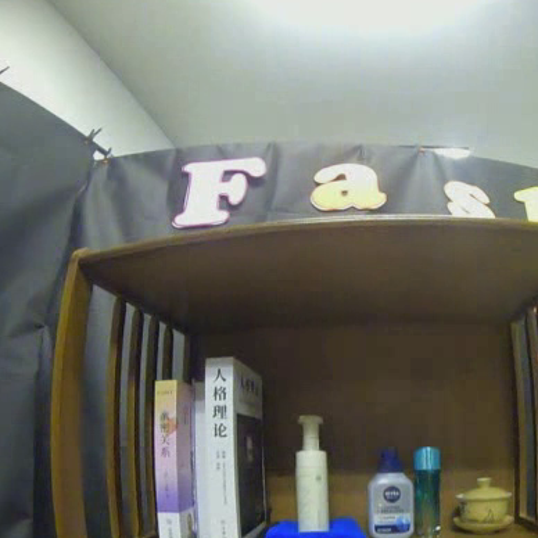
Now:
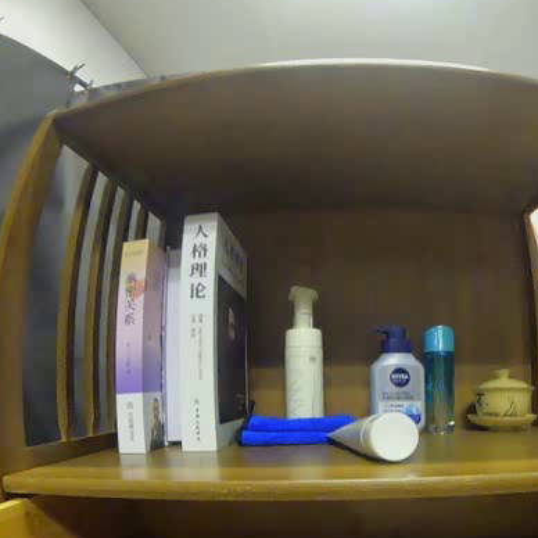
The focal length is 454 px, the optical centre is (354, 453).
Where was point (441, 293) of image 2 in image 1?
[434, 401]
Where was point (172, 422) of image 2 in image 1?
[203, 532]
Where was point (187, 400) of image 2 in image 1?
[215, 520]
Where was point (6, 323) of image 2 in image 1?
[64, 441]
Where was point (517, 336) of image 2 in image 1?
[502, 439]
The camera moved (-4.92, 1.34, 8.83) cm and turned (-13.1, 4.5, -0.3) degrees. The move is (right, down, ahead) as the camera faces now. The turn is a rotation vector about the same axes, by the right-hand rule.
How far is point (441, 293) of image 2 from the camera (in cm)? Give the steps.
Same point in image 1: (434, 401)
Lens distortion: too large to triangulate
Depth by eye ≈ 58.5 cm
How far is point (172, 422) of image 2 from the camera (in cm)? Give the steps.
Same point in image 1: (203, 532)
Lens distortion: too large to triangulate
Depth by eye ≈ 42.8 cm
